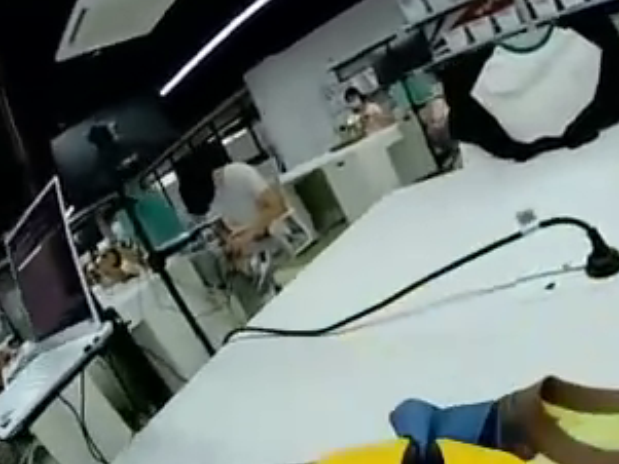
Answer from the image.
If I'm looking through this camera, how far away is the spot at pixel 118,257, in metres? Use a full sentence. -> Along the camera's viewing axis, the spot at pixel 118,257 is 2.657 metres out.
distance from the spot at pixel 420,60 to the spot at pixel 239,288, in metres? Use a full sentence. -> Taking depth into account, the spot at pixel 420,60 and the spot at pixel 239,288 are 2.546 metres apart.
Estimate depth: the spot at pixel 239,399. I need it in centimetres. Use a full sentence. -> Measured from the camera, the spot at pixel 239,399 is 46.1 centimetres away.
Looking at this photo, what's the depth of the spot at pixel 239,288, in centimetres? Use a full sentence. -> The depth of the spot at pixel 239,288 is 218.7 centimetres.
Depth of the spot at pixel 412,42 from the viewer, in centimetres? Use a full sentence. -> Seen from the camera, the spot at pixel 412,42 lies at a depth of 346.9 centimetres.
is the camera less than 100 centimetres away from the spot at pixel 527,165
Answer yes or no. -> yes
